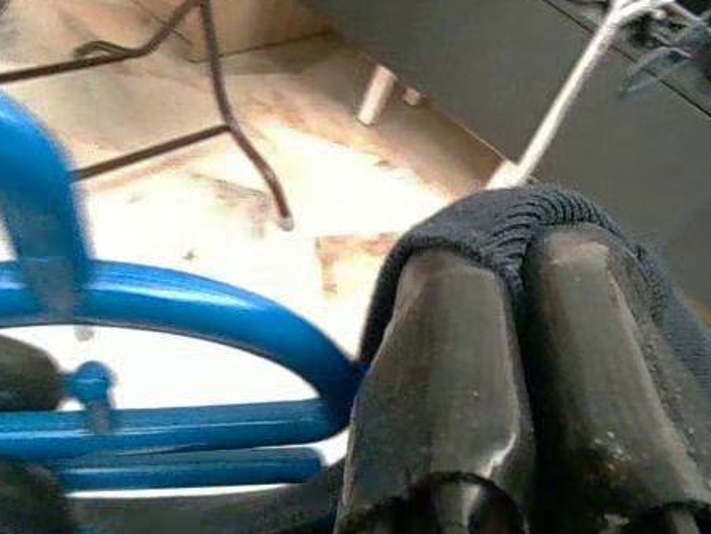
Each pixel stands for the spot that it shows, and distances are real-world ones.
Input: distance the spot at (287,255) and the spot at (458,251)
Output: ~109.9 cm.
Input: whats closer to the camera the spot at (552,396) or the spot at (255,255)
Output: The spot at (552,396).
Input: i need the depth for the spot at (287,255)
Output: ~116.9 cm.
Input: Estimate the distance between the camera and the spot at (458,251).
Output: ~7.9 cm.
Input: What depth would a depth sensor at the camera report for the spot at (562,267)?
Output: ~7.2 cm.
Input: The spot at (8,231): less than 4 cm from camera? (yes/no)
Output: No.
